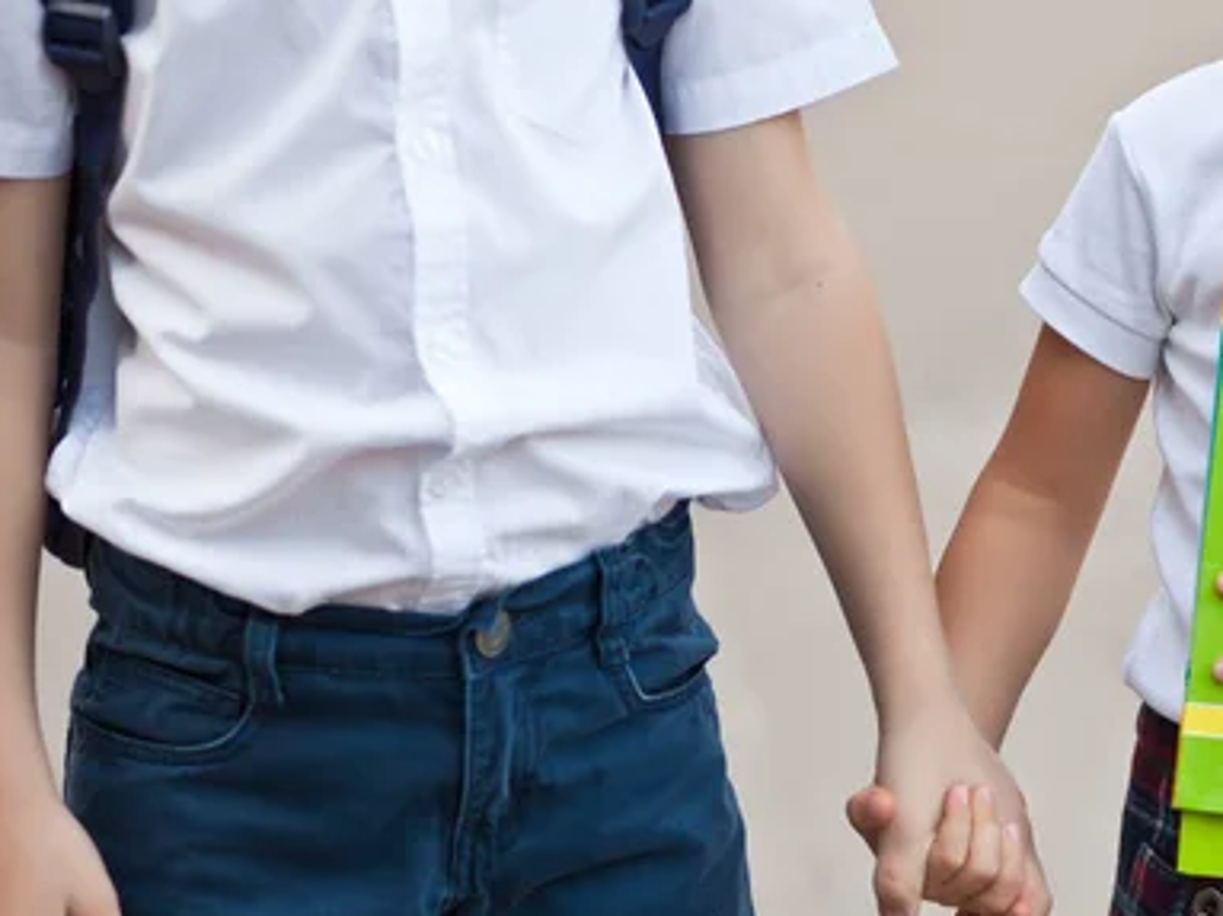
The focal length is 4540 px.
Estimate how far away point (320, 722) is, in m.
1.901
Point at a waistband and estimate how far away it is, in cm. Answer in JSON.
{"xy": [400, 633], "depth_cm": 190.1}
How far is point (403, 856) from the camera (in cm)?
192.3
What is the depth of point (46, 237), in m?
1.906
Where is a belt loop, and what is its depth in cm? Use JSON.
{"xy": [611, 608], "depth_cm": 194.2}
